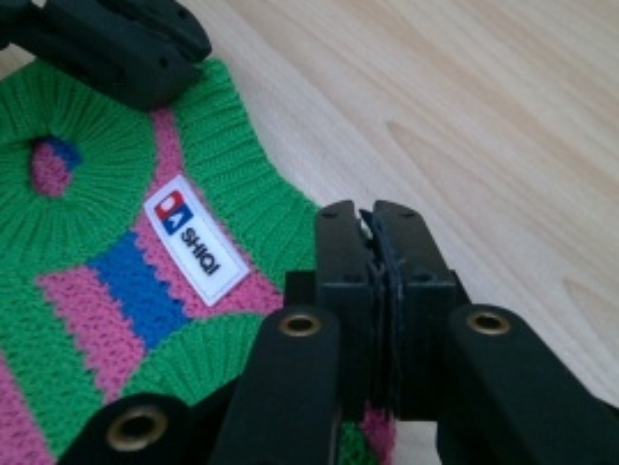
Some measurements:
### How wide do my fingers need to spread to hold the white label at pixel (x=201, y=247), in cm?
About 1.4 centimetres.

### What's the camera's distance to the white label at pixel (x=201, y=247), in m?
About 0.123 metres.

